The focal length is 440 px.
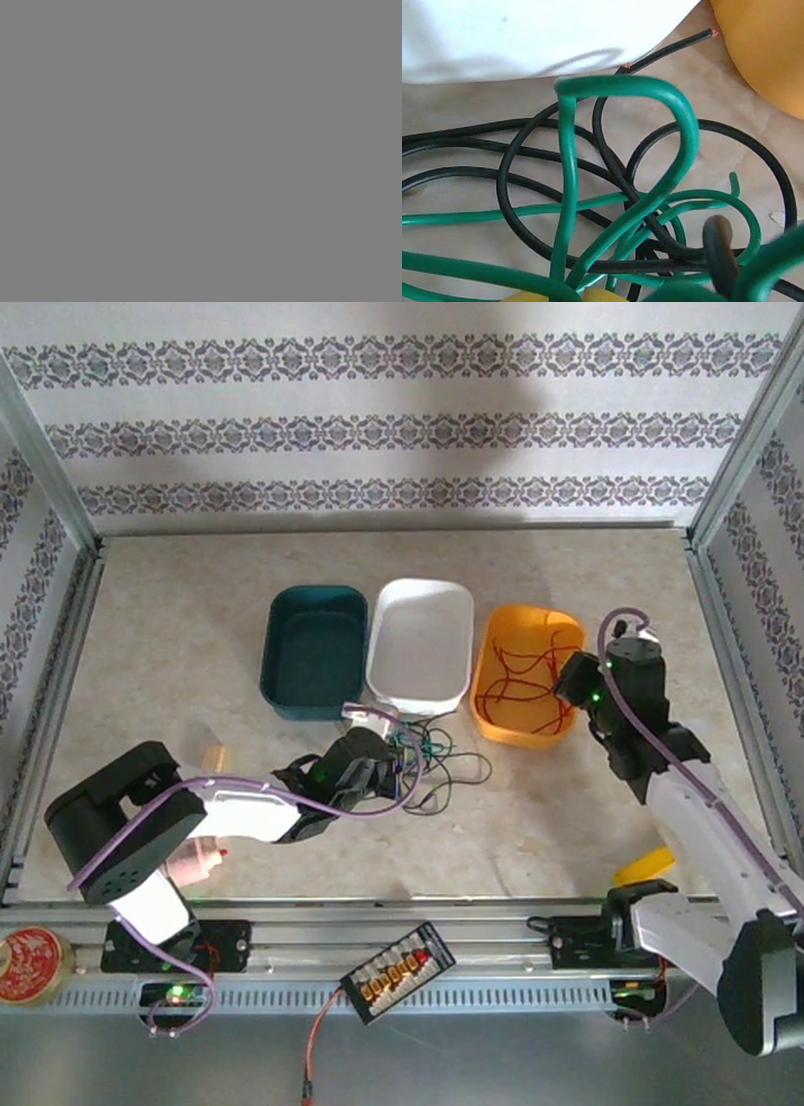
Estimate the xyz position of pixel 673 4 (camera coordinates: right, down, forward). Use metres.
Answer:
(0.021, -0.045, 0.136)

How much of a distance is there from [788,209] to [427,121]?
13.9 cm

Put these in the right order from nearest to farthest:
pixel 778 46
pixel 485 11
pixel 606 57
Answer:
pixel 485 11 → pixel 606 57 → pixel 778 46

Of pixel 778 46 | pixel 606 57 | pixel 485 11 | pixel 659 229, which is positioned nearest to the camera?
pixel 485 11

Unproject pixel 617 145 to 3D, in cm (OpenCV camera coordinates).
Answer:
(0.5, -0.2, 16.6)

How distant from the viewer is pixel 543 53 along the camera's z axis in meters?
0.14

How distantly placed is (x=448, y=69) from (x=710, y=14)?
136 millimetres

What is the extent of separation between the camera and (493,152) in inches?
5.80

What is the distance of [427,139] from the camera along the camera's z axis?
139 mm

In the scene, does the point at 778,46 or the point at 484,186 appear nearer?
the point at 484,186

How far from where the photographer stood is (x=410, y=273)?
12.2 cm

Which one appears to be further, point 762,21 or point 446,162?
point 762,21

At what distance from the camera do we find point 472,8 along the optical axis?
107mm

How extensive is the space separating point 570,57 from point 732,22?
87mm

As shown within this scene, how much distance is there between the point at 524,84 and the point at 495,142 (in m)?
0.03

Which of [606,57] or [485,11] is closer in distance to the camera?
[485,11]

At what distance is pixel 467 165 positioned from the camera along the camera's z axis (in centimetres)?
14.2

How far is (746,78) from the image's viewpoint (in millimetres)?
202

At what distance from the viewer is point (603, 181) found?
0.516ft

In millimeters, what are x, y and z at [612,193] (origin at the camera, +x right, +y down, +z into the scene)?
(3, 15, 154)

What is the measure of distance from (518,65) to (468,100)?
23mm

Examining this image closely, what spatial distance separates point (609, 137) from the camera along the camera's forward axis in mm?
166
